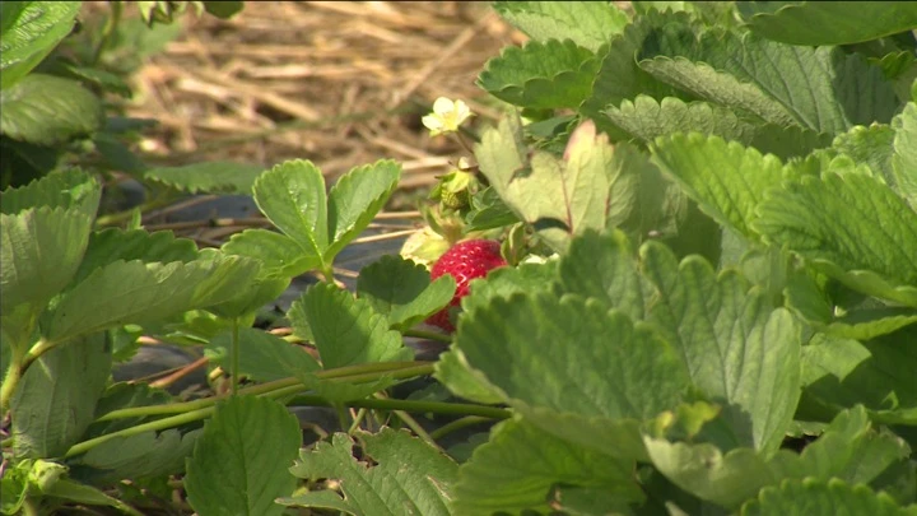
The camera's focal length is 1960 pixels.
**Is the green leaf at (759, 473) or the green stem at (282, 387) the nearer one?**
the green leaf

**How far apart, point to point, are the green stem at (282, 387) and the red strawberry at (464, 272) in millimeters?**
96 mm

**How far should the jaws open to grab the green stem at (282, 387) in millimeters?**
5 mm

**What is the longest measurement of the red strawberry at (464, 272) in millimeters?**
38 mm

